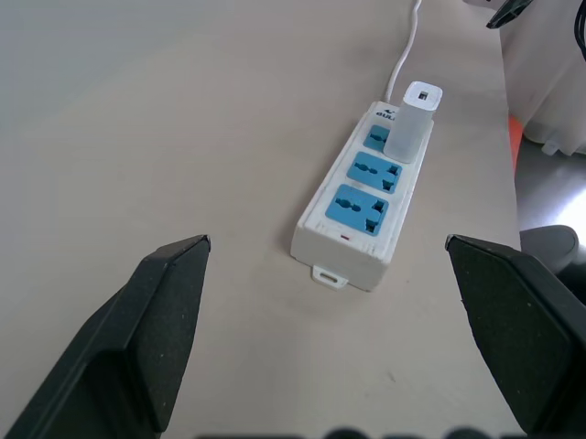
Prompt: What's the distance from my viewpoint to the spot at pixel (325, 205)?
Response: 21.4 centimetres

Prompt: Depth-wise, which is further back, the spot at pixel (429, 401) or the spot at pixel (160, 390)?
Response: The spot at pixel (429, 401)

Prompt: Find the distance between the spot at pixel (173, 222) and the camera.
Response: 23.1 centimetres

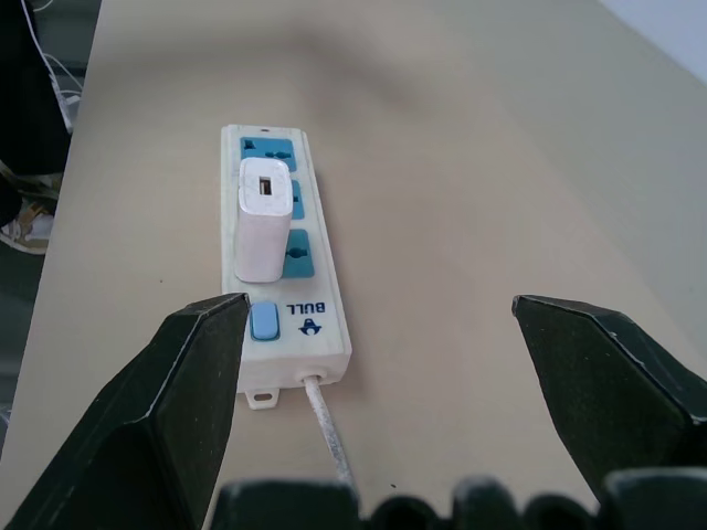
Prompt: What's the distance from my viewpoint to the spot at pixel (155, 103)?
Response: 34.1 centimetres

Prompt: Depth-wise, which is further back, the spot at pixel (378, 398) or the spot at pixel (204, 456)?
Response: The spot at pixel (378, 398)

Prompt: Find the distance between the spot at pixel (144, 155) and the camera.
Response: 30.2 centimetres

